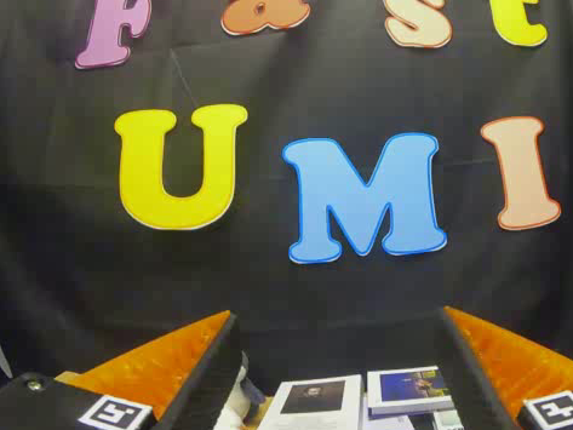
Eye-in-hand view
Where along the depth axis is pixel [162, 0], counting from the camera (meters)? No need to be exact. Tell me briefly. From the lens, pixel [162, 0] is about 0.98m away.
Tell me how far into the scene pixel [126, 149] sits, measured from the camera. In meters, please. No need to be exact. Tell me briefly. Pixel [126, 149] has a depth from the camera of 0.94m.
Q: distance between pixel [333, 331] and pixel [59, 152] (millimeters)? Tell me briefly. Straight-line distance, pixel [333, 331] to pixel [59, 152]: 880mm.
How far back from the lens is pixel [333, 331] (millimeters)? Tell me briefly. The distance from the camera to pixel [333, 331] is 870mm.
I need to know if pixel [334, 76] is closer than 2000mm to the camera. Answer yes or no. Yes.
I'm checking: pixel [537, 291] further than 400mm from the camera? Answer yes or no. Yes.
